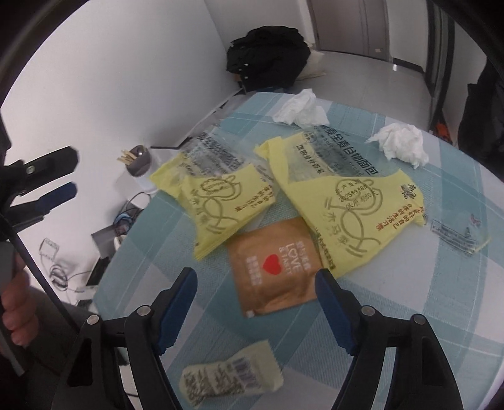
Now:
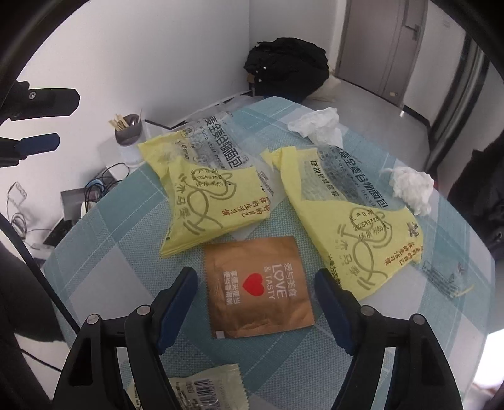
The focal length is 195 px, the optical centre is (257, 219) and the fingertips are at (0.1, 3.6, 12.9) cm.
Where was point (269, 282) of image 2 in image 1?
[285, 260]
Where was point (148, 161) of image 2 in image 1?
[161, 188]
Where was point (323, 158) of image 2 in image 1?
[309, 140]
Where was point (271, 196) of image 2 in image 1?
[272, 183]
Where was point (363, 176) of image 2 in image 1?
[351, 148]
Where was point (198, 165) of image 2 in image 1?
[204, 177]
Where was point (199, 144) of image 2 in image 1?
[200, 160]
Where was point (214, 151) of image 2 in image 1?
[214, 161]
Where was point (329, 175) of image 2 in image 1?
[315, 155]
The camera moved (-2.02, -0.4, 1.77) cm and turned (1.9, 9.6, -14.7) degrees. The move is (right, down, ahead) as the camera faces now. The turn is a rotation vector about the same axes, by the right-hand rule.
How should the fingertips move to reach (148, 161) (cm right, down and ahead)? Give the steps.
Match in image 1: (161, 188)
Lens distortion: too large to triangulate
Estimated depth ≈ 15.1 cm
Right of the camera ≈ -9.9 cm
Down from the camera ≈ -5.3 cm
From the fingertips = (right, down, depth) − fingertips = (-9.9, -5.3, 15.1) − (0.1, 3.6, 12.9) = (-10.0, -8.9, 2.2) cm
If I closed now, would that point be between the fingertips? no
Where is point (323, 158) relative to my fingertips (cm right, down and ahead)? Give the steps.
Match in image 1: (309, 140)
Lens distortion: small
Corrected for the turn = (309, 140) rotated by (-1.9, -9.6, 14.7) degrees = (292, 161)
Parallax in x = 292 − 323 = -31 px
Pixels from centre = 292 − 257 = 35 px
Depth = (focal length × move right − pixels from centre × move ahead) / parallax = (195 × (-2.02) − 35 × 1.77) / (-31) = (-393.9 − 61.95) / (-31) = -455.85 / (-31) = 14.7 cm
Right of the camera ≈ 5.4 cm
Down from the camera ≈ -5.0 cm
From the fingertips = (right, down, depth) − fingertips = (5.4, -5.0, 14.7) − (0.1, 3.6, 12.9) = (5.3, -8.6, 1.8) cm
If I closed now, would that point be between the fingertips? no
